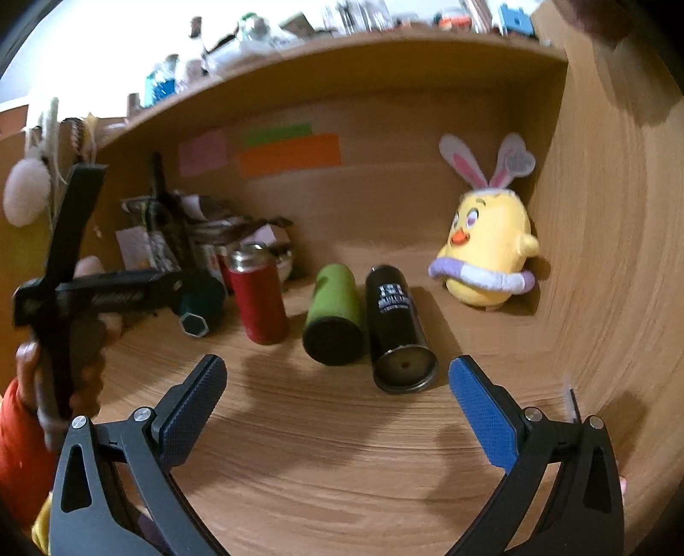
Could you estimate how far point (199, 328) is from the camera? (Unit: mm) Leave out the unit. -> 350
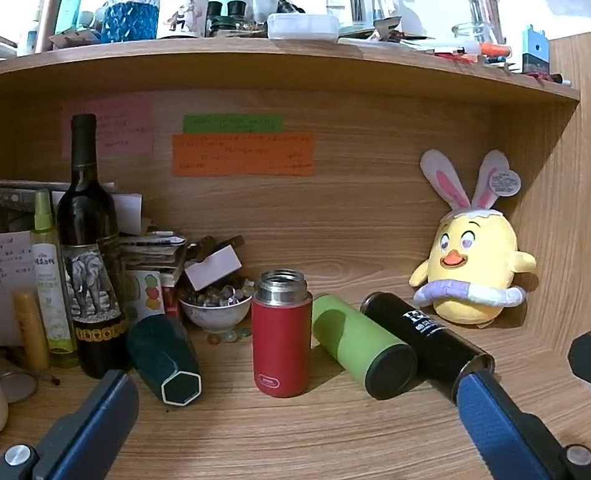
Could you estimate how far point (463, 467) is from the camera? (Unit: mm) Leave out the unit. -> 269
